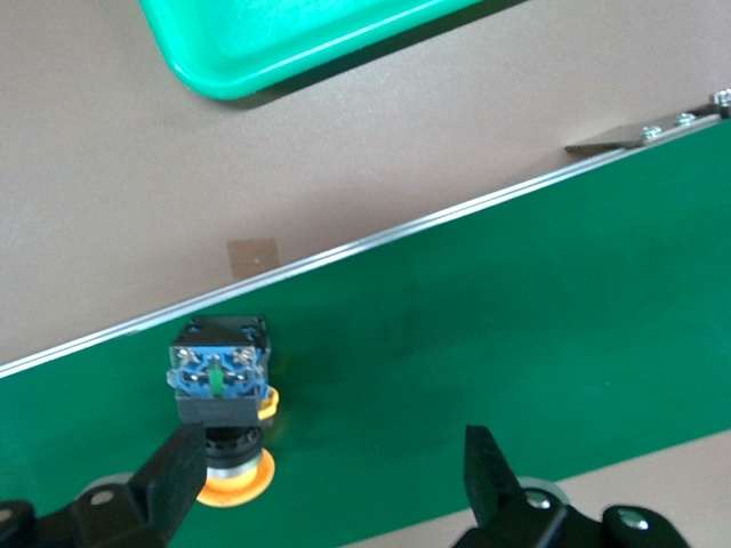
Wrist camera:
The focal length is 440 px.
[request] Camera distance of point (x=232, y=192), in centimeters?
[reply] ~25.2 centimeters.
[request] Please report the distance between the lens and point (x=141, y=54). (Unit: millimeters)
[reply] ~232 millimeters.
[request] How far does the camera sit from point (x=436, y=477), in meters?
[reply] ~0.220 meters.
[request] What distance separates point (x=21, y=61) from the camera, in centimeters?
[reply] ~23.2 centimeters.
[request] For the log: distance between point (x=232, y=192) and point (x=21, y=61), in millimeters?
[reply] ~127 millimeters.
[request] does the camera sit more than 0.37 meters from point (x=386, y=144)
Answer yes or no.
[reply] No.
